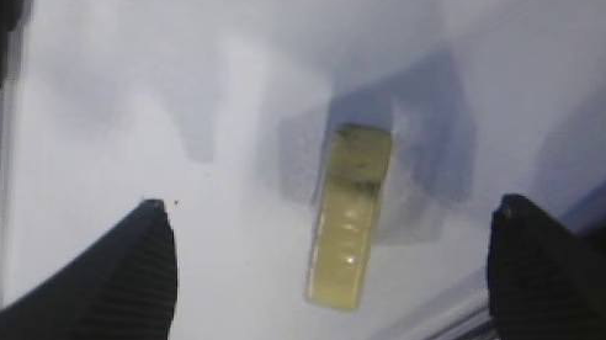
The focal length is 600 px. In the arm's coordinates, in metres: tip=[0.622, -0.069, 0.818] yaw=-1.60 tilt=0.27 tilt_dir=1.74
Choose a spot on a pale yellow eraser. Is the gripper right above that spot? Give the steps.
Pale yellow eraser: at (350, 214)
Where the gripper would land: (327, 214)
Error right in the picture ≈ 0.005 m
Error up in the picture ≈ 0.003 m
Picture right, in the arm's axes = (cos(yaw), sin(yaw)) = (cos(-1.60), sin(-1.60)) = (-0.029, -1.000)
Picture up, in the arm's axes = (-sin(yaw), cos(yaw)) = (1.000, -0.029)
Move = error right · picture right + error up · picture up = 0.005 · (-0.029, -1.000) + 0.003 · (1.000, -0.029) = (0.003, -0.005) m
Goal = tip + move = (0.622, -0.069) + (0.003, -0.005) = (0.625, -0.074) m
Distance to move = √(0.003² + (-0.005)²) = 0.006 m
Lined up (within 0.02 m)? 0.006 < 0.02, so yes
